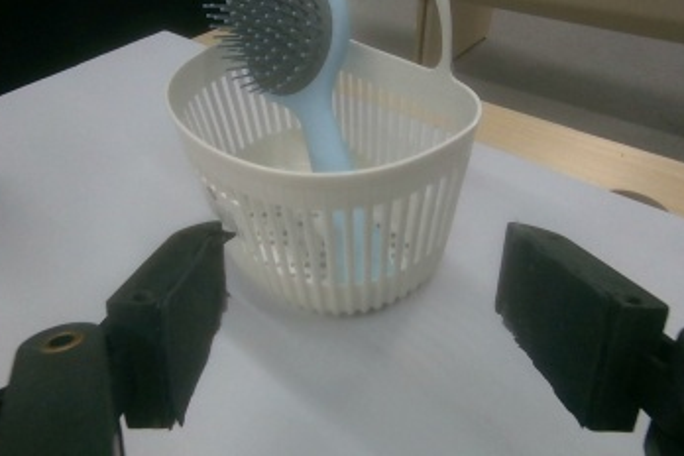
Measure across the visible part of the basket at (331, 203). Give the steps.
Real size: about 12.9 cm
Edges: (184, 142), (456, 204)
Size in pixels = sqrt((456 - 184)^2 + (204 - 142)^2) = 279 px
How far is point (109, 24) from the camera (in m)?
0.572
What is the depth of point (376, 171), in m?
0.159
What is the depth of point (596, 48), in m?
1.954
